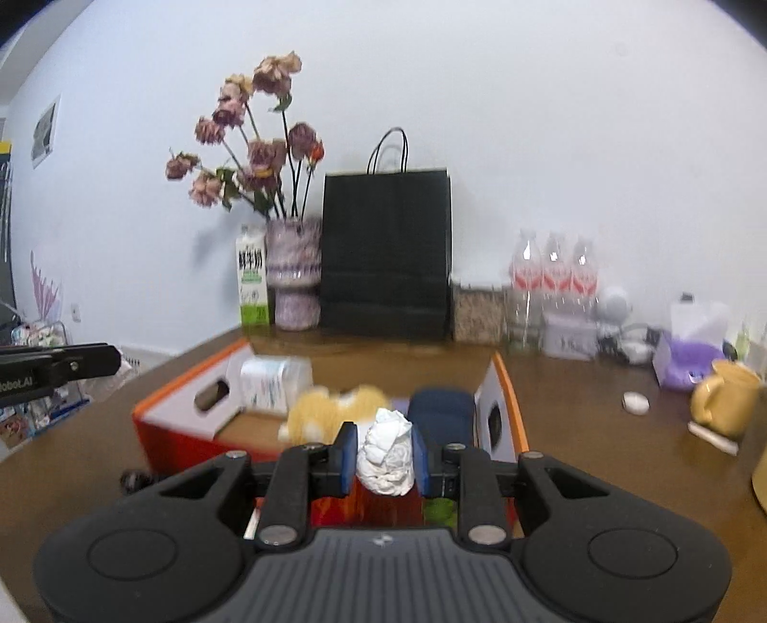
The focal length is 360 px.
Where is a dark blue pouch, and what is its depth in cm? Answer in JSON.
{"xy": [441, 412], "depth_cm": 35.6}
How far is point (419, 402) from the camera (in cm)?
38.5
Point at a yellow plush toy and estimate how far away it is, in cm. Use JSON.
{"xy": [331, 412], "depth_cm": 31.9}
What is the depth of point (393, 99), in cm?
65.8
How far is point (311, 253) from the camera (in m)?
0.719
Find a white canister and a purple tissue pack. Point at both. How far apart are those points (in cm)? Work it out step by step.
White canister: pixel (273, 384), depth ≈ 38.8 cm
Purple tissue pack: pixel (690, 364), depth ≈ 43.4 cm
Difference in the image plane ≈ 63.8 cm
Depth difference = 43.4 - 38.8 = 4.6 cm
Total distance = √(difference in the image plane² + depth difference²) = √(63.8² + 4.6²) = 64.0 cm
